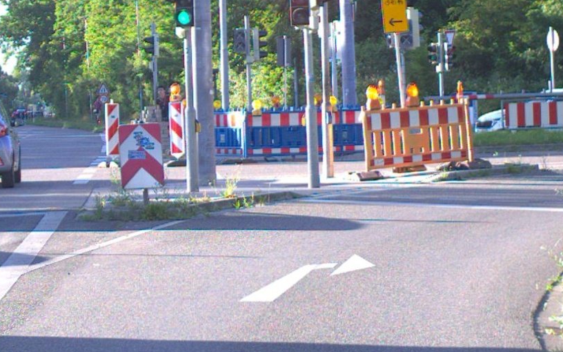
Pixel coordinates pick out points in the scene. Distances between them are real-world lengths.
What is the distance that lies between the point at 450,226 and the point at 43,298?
8803mm

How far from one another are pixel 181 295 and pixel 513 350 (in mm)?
4414

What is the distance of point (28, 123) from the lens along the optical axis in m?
37.6

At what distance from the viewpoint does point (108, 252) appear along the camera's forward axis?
22845 millimetres

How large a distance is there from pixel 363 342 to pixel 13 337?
7.44 feet

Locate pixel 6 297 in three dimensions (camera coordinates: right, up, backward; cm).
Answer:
(-210, -92, -1804)

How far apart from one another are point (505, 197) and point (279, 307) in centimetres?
1456

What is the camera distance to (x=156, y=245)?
23.6m

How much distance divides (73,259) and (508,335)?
755 cm

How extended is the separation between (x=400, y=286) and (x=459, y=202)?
1151 cm

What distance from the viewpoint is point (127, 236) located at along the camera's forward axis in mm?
24887

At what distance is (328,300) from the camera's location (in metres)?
17.8

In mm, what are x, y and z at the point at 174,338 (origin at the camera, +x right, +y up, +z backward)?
(-685, -1032, -15119)

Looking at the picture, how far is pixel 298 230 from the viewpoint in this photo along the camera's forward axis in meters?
25.4

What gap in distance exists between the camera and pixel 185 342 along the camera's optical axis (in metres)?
14.8

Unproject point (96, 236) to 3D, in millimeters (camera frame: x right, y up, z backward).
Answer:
(-1942, -632, -24885)

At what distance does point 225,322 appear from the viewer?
53.1ft

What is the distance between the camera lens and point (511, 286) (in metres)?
18.8
